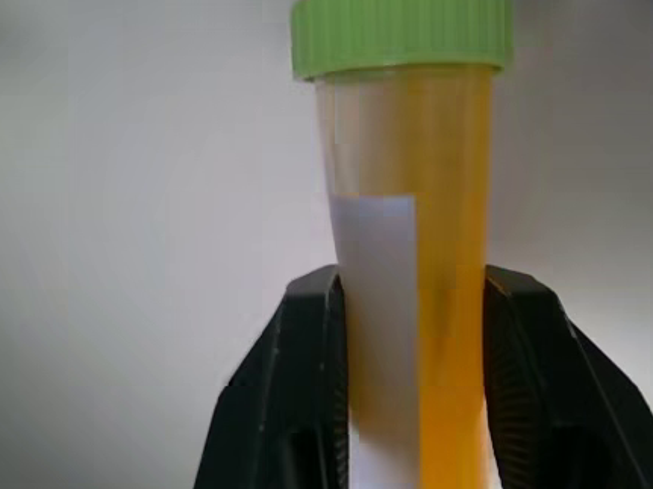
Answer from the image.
### Would you say the point at (474, 189) sits under 0.04 metres away from the camera? Return JSON.
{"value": false}

### please estimate depth for the point at (429, 114)
I need it in m. Return JSON.
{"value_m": 0.080}

### Estimate how far from the lens the point at (250, 412) is. I need it in m. Return JSON.
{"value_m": 0.068}

### What distance is the point at (229, 386) from the camera at in m? Return JSON.
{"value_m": 0.072}

### Report the depth value at the point at (506, 454). I need it in m. Return JSON.
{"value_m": 0.079}

### what is distance of the point at (431, 486) to the camera
I need it in m. Return JSON.
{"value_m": 0.093}

### the depth at the point at (315, 311) in m? Return JSON.
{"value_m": 0.082}

